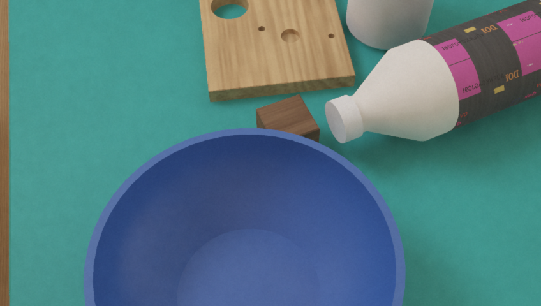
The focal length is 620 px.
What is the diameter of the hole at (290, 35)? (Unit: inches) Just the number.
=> 0.6
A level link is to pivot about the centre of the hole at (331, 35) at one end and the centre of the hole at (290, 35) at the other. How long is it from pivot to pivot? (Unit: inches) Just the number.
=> 1.3
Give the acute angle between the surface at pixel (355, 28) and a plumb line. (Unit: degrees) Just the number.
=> 0
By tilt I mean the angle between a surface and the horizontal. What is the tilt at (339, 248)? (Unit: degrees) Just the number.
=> 41
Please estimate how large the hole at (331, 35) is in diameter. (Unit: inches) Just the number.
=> 0.2
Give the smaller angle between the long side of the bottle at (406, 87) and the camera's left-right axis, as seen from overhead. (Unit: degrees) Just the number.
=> 24
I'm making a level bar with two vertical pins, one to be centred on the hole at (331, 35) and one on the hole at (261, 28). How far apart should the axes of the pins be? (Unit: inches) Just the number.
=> 2.2
